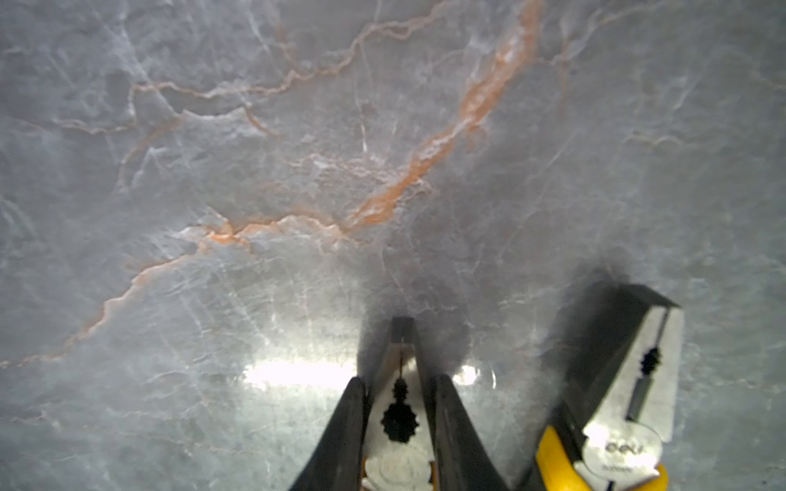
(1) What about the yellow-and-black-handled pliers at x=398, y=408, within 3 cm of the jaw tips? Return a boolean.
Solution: true
